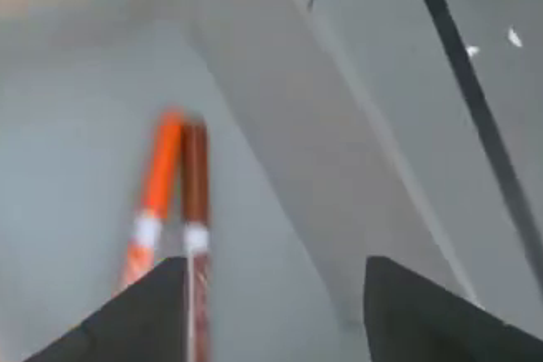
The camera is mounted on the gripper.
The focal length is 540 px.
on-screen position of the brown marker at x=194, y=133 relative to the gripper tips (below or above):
above
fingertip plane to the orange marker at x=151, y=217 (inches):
4.0
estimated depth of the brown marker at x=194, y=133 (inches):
9.1
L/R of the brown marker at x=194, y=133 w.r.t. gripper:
left
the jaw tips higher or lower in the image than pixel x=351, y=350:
higher
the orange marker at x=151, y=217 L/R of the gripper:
left
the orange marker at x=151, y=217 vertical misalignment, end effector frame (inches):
down 1.2
